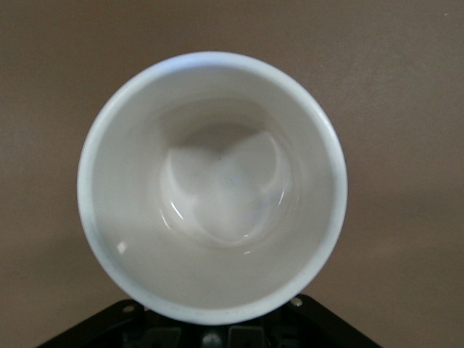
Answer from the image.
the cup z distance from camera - 18.5 cm
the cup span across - 10.1 cm
